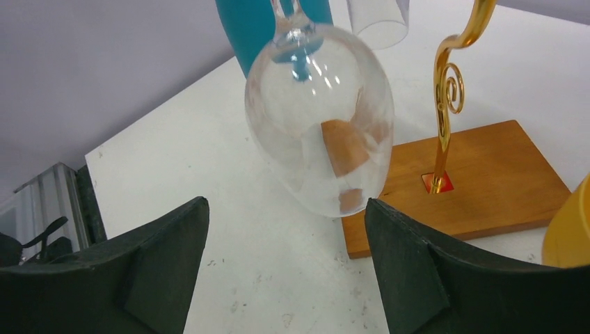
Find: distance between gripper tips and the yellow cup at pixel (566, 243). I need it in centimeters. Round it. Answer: 14
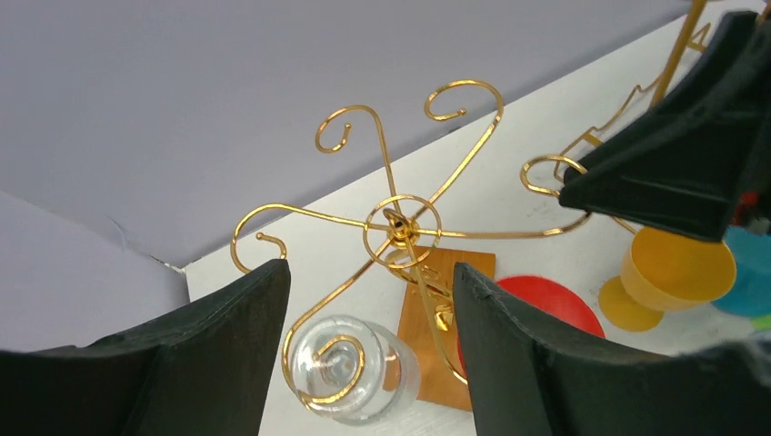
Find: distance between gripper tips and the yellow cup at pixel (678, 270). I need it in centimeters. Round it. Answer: 40
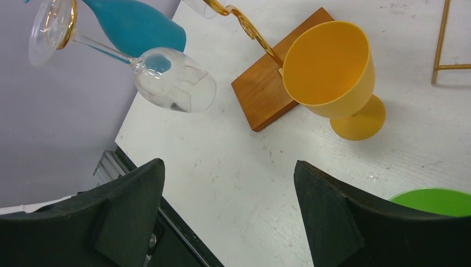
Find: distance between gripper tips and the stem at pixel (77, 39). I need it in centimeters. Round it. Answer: 17
